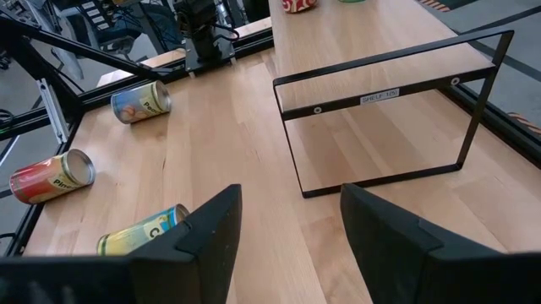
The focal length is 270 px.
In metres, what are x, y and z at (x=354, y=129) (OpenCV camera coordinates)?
(0.134, -0.033, 0.432)

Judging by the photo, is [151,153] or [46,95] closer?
[151,153]

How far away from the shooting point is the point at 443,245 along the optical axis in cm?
6.1

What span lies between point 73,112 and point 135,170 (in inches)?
12.75

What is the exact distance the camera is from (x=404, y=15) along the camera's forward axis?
1.099ft

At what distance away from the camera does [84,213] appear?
451 mm

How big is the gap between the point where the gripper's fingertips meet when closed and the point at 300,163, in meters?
0.305

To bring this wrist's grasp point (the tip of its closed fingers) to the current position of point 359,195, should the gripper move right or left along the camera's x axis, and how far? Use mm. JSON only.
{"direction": "right", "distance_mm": 20}

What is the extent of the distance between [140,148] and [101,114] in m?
0.221

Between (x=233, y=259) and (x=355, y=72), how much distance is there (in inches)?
9.80

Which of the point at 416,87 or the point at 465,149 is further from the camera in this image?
the point at 465,149

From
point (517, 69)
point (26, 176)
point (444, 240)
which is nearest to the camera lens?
point (444, 240)

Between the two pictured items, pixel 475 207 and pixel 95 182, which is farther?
pixel 95 182

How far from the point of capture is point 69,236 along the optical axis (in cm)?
42.3

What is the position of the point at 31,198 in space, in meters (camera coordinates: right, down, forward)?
(-0.400, 0.082, 0.460)

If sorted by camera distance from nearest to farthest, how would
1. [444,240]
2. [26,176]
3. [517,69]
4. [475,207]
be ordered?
[444,240] → [475,207] → [26,176] → [517,69]

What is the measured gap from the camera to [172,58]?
749 millimetres

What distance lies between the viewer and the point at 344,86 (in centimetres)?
27.5

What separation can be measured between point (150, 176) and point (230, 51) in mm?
357

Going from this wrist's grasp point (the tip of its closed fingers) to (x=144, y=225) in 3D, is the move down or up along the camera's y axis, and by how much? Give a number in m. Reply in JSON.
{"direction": "down", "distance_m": 0.070}

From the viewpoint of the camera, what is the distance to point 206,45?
2.139 ft

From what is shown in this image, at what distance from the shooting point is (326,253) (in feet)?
1.032

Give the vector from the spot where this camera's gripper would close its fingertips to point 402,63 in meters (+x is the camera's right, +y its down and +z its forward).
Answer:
(0.124, -0.106, 0.167)

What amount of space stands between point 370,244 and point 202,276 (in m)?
0.051

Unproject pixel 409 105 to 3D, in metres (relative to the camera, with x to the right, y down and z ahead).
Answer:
(0.223, -0.071, 0.436)

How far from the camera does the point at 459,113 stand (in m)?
0.402

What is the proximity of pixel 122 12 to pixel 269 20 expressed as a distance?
54.90 inches
